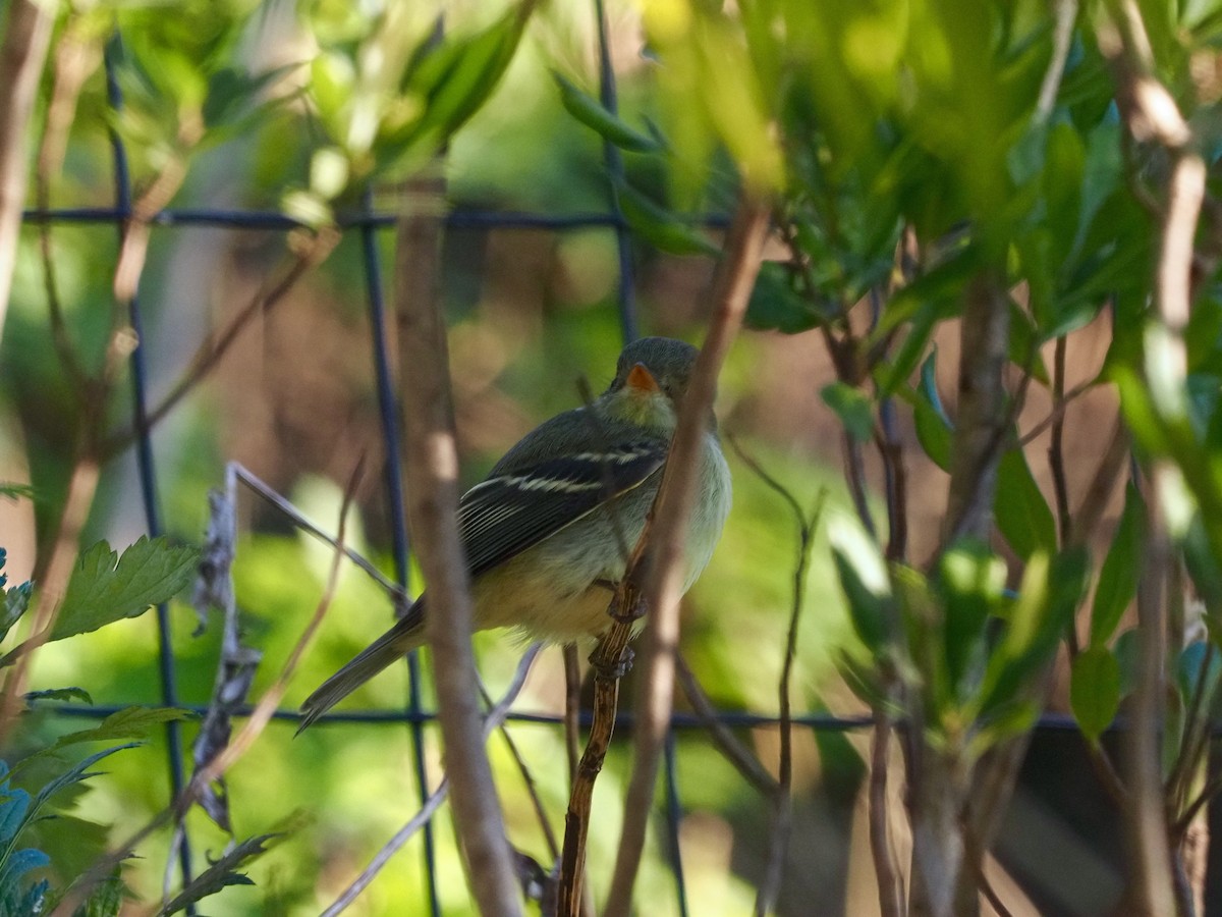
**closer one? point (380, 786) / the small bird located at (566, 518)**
Closer: the small bird located at (566, 518)

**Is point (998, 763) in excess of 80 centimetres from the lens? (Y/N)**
N

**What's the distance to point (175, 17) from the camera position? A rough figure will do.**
33 centimetres from the camera.

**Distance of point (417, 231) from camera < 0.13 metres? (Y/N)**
N

